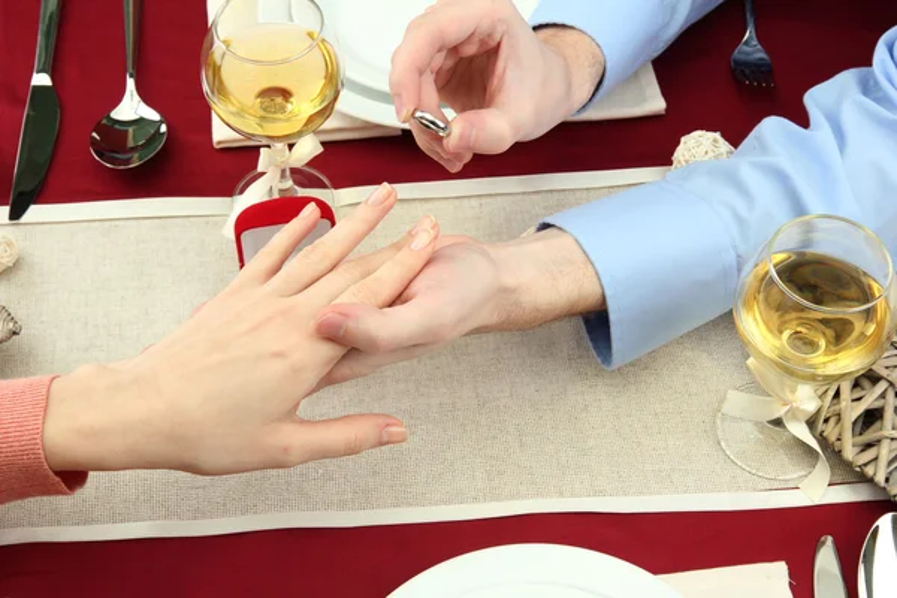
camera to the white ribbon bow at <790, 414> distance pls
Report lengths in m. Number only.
0.828

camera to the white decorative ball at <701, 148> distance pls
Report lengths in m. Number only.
0.931

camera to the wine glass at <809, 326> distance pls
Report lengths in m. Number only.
0.803

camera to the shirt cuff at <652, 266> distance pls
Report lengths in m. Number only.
0.878

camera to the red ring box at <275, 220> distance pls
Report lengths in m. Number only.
0.852

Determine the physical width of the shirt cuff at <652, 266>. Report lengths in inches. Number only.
4.0

